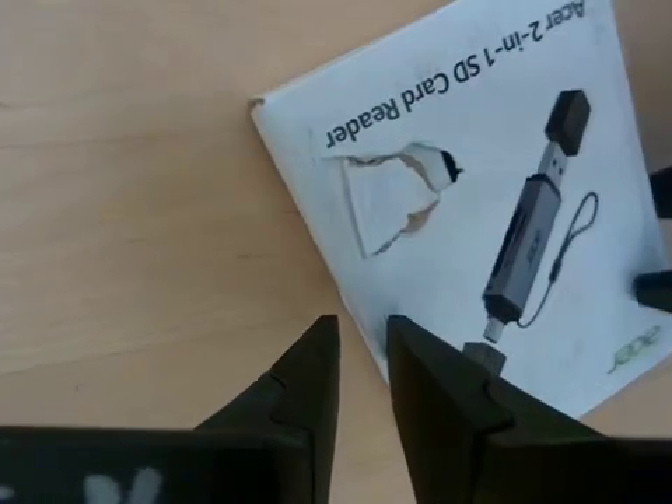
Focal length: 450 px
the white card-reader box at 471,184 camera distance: 0.112 meters
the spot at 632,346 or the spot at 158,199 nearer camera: the spot at 158,199
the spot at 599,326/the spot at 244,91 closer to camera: the spot at 244,91
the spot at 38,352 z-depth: 0.095 meters
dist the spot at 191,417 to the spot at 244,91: 0.078 meters
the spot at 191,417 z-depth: 0.109 meters
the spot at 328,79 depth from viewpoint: 0.099 meters
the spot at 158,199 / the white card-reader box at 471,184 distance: 0.073 meters
